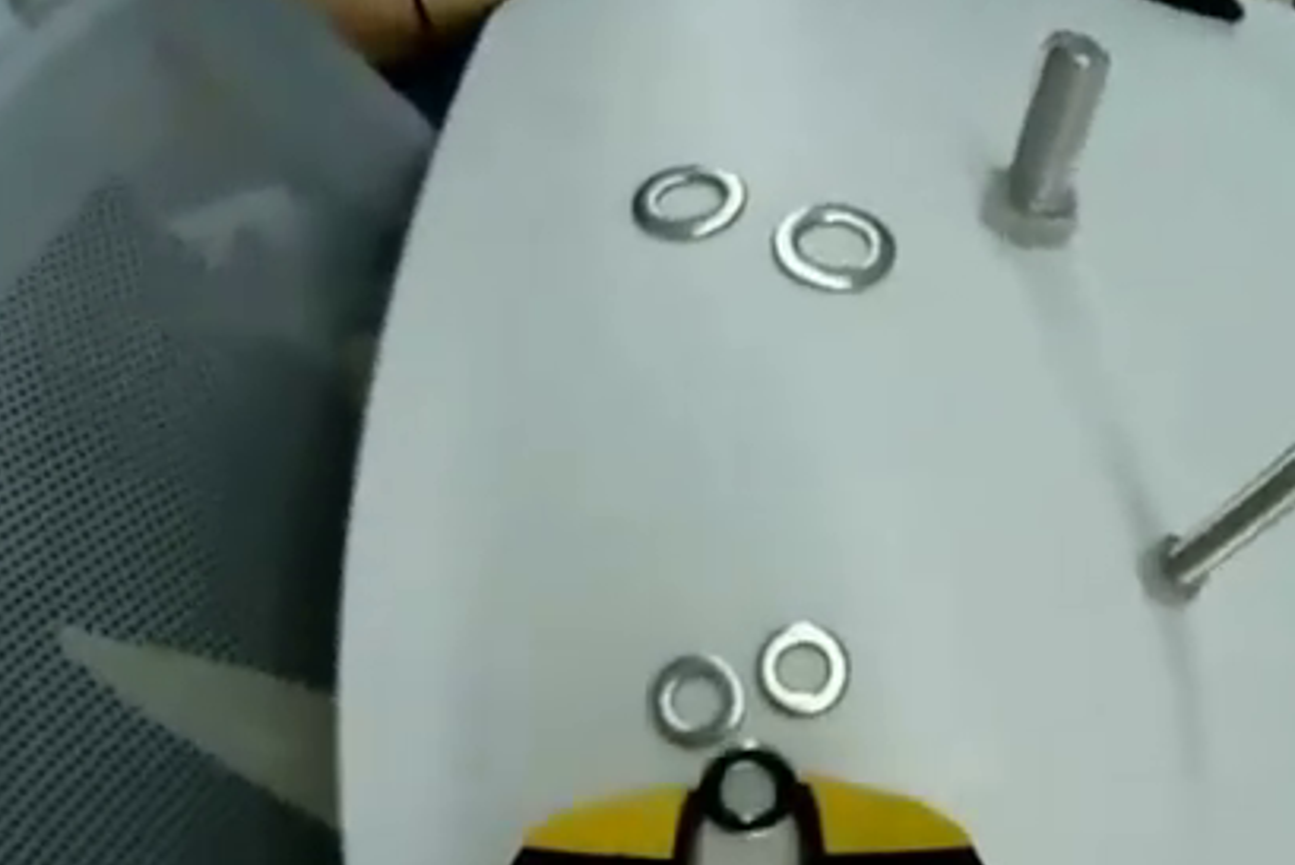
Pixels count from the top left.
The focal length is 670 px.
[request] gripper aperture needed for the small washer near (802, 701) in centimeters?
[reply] 1.8
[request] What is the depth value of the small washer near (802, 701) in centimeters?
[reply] 13.1
